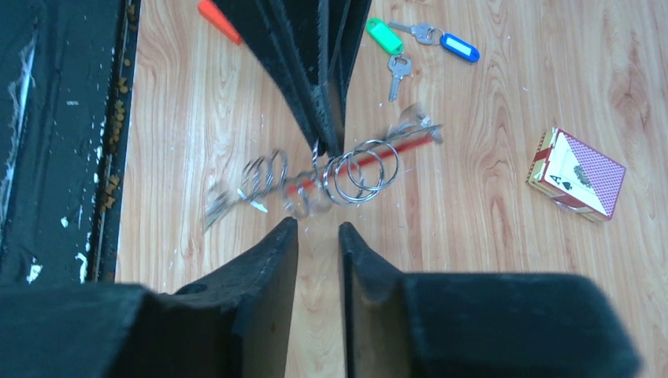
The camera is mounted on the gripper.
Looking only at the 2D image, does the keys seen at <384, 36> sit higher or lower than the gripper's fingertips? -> The keys seen at <384, 36> is higher in the 2D image.
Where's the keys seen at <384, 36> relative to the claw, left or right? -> Compared with the jaws, the keys seen at <384, 36> is off to the right.
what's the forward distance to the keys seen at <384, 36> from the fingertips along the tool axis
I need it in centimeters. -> Depth-wise, along the approach, the keys seen at <384, 36> lies in front of the fingers by 26.9 centimeters.
